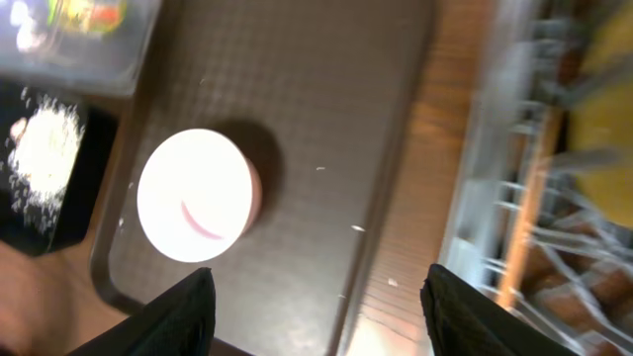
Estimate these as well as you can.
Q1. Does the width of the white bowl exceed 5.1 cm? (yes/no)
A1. yes

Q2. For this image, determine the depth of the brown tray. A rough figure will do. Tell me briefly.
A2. The brown tray is at a depth of 33 cm.

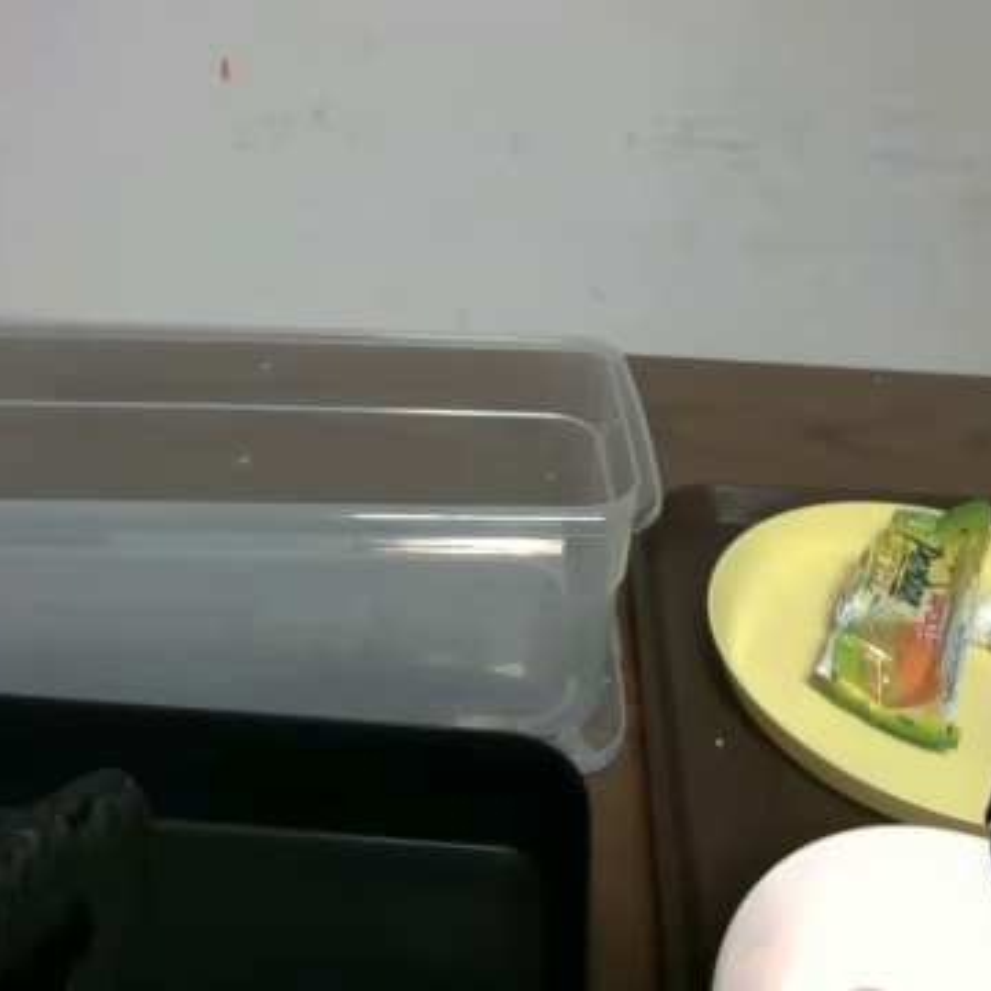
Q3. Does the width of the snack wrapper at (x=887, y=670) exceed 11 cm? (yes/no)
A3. no

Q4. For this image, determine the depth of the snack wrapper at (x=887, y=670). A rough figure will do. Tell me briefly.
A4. The snack wrapper at (x=887, y=670) is at a depth of 34 cm.

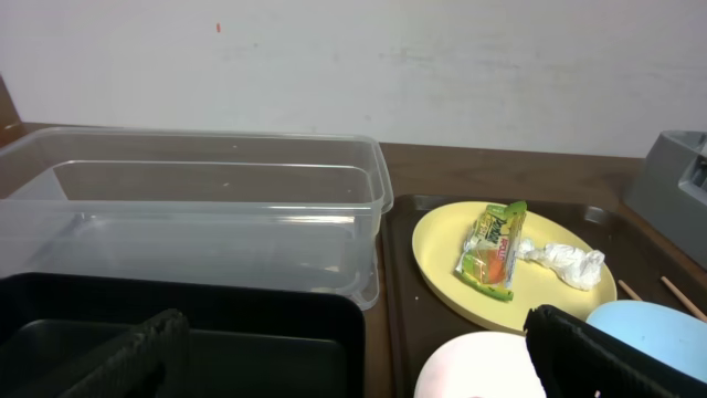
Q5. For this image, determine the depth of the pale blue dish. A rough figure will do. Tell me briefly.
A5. The pale blue dish is at a depth of 26 cm.

